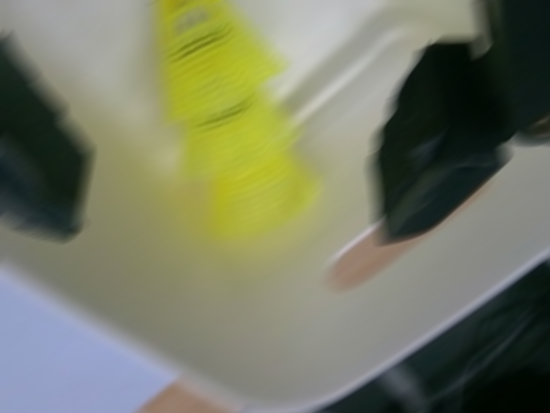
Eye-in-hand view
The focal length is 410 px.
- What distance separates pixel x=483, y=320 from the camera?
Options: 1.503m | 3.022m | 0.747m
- 1.503m
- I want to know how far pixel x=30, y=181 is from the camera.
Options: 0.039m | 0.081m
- 0.081m
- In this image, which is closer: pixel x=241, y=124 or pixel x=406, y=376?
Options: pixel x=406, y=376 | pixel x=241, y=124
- pixel x=241, y=124
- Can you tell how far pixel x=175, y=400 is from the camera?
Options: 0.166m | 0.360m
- 0.360m
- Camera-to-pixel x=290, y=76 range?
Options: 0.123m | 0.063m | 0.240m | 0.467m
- 0.240m
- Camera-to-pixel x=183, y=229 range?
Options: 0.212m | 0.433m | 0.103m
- 0.212m
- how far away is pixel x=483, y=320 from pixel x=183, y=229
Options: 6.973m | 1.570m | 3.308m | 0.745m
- 1.570m
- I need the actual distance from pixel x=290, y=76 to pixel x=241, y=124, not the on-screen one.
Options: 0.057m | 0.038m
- 0.057m
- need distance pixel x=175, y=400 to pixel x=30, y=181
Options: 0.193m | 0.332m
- 0.332m
